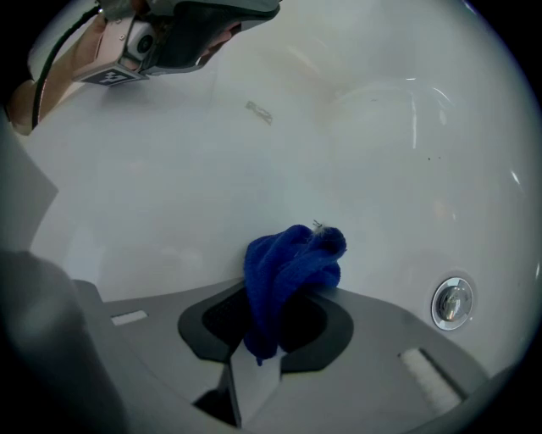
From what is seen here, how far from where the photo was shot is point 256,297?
0.07m

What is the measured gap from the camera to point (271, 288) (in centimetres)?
7.8

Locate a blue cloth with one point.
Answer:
(287, 268)

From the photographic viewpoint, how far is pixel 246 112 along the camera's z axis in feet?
0.60

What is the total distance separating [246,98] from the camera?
191 millimetres

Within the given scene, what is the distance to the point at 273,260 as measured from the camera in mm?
88

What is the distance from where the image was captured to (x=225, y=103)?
6.50 inches

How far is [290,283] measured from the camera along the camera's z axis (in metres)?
0.07

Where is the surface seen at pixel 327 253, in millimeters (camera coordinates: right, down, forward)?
(38, 26, 79)

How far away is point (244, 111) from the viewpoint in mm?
182
